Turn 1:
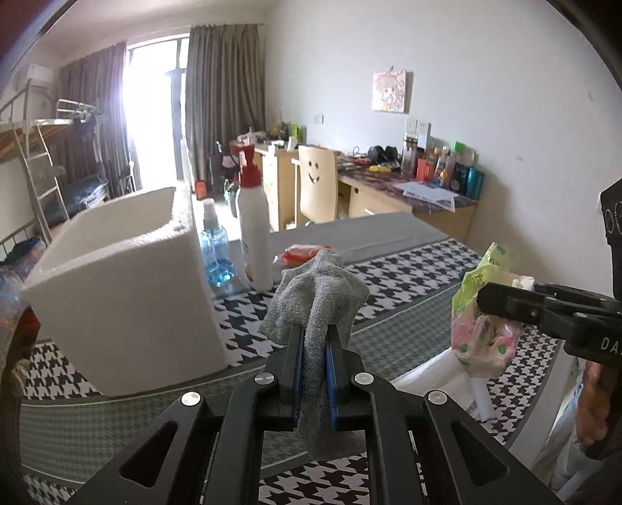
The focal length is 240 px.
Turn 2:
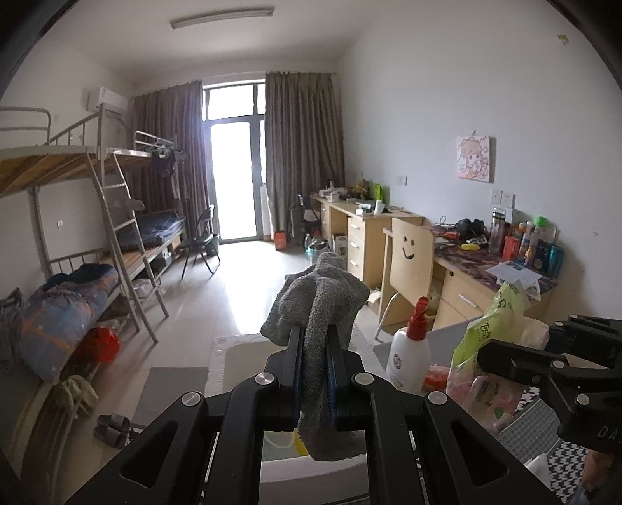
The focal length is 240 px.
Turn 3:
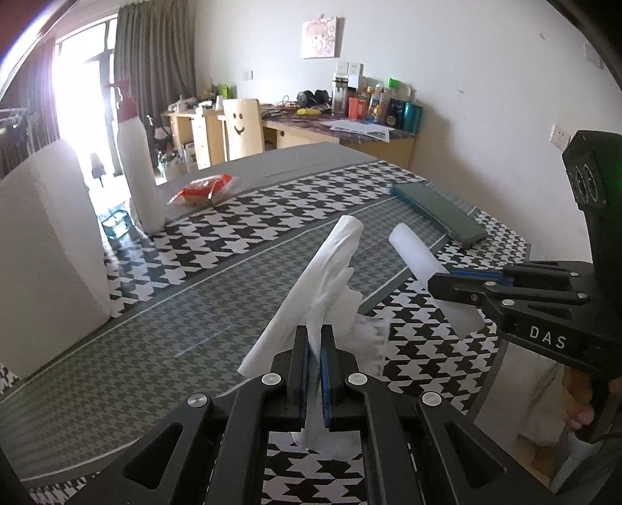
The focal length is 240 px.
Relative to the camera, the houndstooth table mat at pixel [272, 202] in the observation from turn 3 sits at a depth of 29.5 cm.
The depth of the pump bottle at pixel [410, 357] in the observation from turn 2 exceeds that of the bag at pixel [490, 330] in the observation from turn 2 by 15.3 cm.
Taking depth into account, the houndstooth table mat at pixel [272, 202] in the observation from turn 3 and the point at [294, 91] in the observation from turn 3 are 148.1 cm apart.
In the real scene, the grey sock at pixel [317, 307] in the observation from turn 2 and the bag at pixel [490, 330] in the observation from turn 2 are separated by 10.2 cm, point to point.
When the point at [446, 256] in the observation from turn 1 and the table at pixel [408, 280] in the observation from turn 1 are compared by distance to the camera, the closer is the table at pixel [408, 280] in the observation from turn 1.
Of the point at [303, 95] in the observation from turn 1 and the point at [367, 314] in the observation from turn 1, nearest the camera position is the point at [367, 314] in the observation from turn 1.
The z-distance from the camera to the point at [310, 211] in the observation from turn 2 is 293.9 cm.
